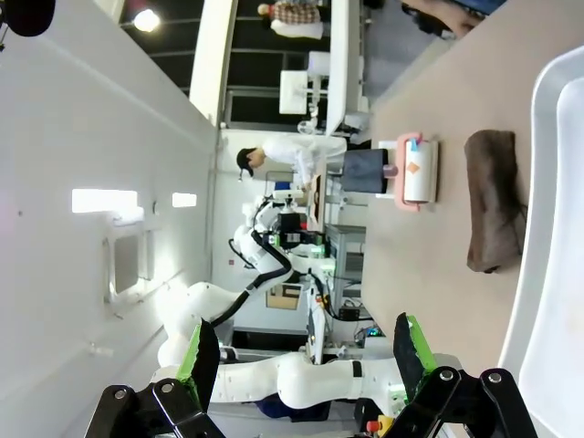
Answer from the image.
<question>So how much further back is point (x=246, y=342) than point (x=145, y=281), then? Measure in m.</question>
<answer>2.57 m</answer>
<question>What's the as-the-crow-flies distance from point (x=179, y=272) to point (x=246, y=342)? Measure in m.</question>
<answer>2.26 m</answer>
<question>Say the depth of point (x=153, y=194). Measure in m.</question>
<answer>3.45 m</answer>
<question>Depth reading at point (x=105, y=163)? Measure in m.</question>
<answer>2.44 m</answer>
